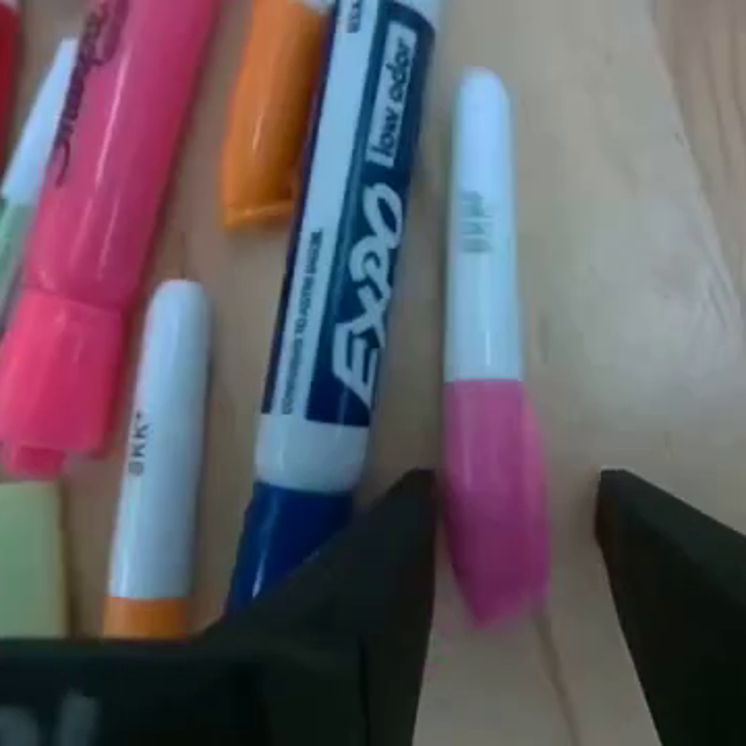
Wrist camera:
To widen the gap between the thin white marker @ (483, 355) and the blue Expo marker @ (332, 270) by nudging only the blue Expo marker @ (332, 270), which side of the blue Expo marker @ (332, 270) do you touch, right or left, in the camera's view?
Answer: Right.
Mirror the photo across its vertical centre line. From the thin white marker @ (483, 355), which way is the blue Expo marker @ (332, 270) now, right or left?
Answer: Right.
